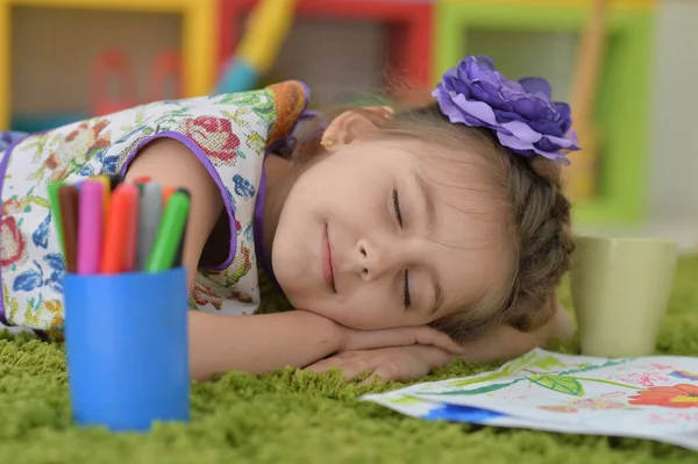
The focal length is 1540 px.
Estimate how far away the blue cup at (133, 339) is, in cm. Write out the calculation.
Edge pixels: (126, 273), (126, 430)
True span across the view ≈ 8.6 cm
Apparent span = 430 − 273 = 157 px
Distance from the camera = focal length × true span ÷ apparent span = 1540 × 8.6 ÷ 157 = 84.4 cm
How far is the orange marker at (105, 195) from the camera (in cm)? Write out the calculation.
Edge pixels: (92, 177), (105, 221)
True span across the view ≈ 2.5 cm
Apparent span = √((105 − 92)² + (221 − 177)²) = 46 px
Distance from the camera = focal length × true span ÷ apparent span = 1540 × 2.5 ÷ 46 = 83.7 cm
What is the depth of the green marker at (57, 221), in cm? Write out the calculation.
Edge pixels: (60, 181), (61, 253)
True span across the view ≈ 4.0 cm
Apparent span = √((61 − 60)² + (253 − 181)²) = 72 px
Distance from the camera = focal length × true span ÷ apparent span = 1540 × 4.0 ÷ 72 = 85.6 cm
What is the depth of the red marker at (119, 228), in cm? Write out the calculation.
Edge pixels: (123, 183), (117, 273)
True span across the view ≈ 4.9 cm
Apparent span = √((123 − 117)² + (273 − 183)²) = 90 px
Distance from the camera = focal length × true span ÷ apparent span = 1540 × 4.9 ÷ 90 = 83.8 cm
